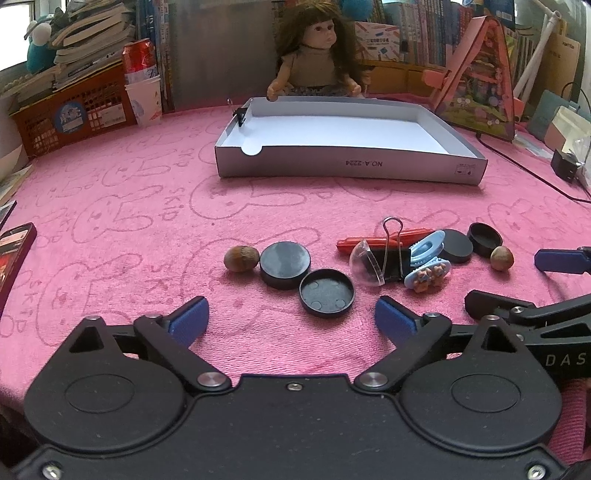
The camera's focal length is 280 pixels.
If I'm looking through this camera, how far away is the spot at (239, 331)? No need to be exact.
0.15 metres
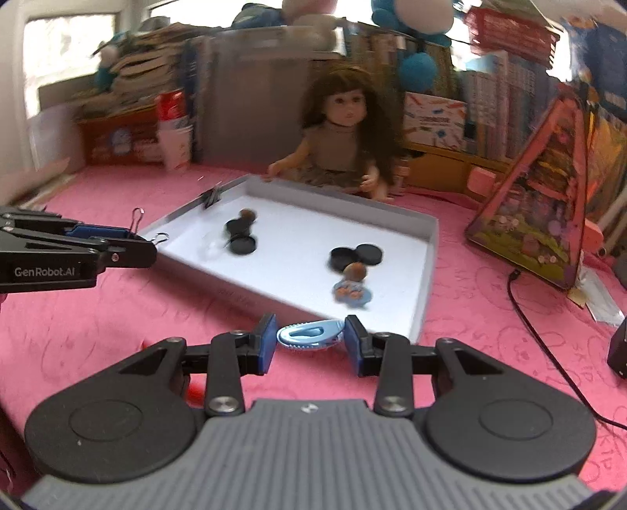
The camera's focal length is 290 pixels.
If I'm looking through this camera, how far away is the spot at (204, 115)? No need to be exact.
0.56 metres
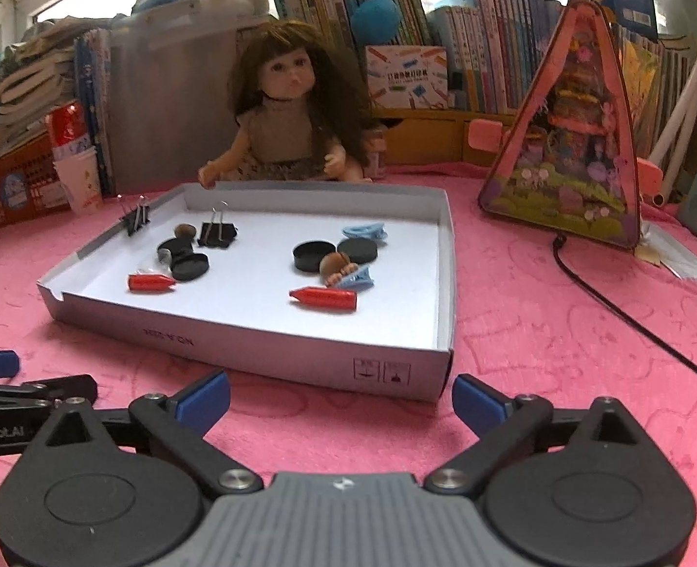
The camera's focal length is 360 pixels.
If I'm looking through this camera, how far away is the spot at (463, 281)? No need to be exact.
0.26 metres
